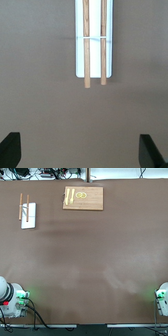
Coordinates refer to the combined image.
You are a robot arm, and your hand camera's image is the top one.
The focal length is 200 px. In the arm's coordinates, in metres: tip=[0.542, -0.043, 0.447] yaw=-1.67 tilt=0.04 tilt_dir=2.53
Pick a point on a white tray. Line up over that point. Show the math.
White tray: pixel (94, 54)
Where the gripper would land: (92, 71)
Error right in the picture ≈ 0.007 m
Error up in the picture ≈ 0.052 m
Picture right, in the arm's axes = (cos(yaw), sin(yaw)) = (cos(-1.67), sin(-1.67)) = (-0.099, -0.995)
Picture up, in the arm's axes = (-sin(yaw), cos(yaw)) = (0.995, -0.099)
Move = error right × picture right + error up × picture up = 0.007 × (-0.099, -0.995) + 0.052 × (0.995, -0.099) = (0.051, -0.012) m
Target = tip + move = (0.542, -0.043) + (0.051, -0.012) = (0.593, -0.055) m
Distance to move = √(0.051² + (-0.012)²) = 0.052 m
Lined up before the move (within 0.02 m)? 0.052 ≥ 0.02, so no
